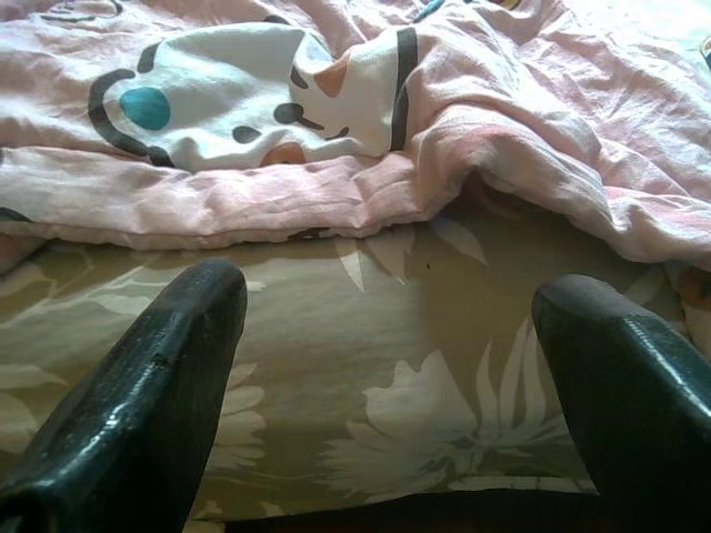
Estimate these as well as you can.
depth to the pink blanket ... 9.9 inches
